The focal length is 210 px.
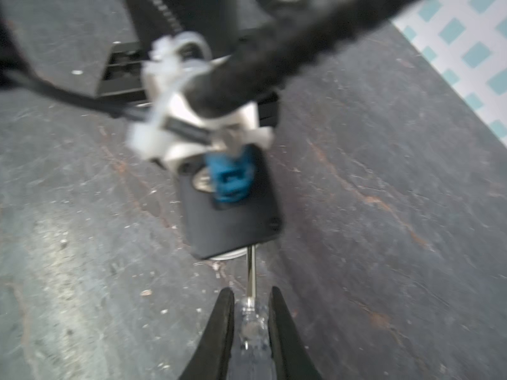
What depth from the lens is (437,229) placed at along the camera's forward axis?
0.252 m

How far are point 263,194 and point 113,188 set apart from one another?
6.77 inches

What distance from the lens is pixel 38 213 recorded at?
0.166m

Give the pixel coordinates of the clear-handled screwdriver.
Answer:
[252,316]

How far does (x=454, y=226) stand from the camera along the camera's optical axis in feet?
0.854

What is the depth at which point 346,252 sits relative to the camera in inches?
8.47

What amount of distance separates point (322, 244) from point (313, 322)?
0.064 meters

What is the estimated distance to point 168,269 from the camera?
0.174m

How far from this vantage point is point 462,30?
14.69 inches

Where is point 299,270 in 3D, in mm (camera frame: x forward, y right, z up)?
(198, 42, -68)

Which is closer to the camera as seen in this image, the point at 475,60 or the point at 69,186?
the point at 69,186

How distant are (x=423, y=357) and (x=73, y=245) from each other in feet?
1.007

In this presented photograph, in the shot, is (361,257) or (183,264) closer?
(183,264)

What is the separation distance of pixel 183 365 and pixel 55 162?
0.615ft

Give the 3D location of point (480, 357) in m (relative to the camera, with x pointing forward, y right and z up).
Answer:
(0.208, 0.212, -0.147)

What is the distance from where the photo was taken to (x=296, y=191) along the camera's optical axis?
0.745ft

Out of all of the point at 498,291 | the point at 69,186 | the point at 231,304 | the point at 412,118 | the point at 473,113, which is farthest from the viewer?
the point at 473,113

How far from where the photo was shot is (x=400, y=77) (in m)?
0.356
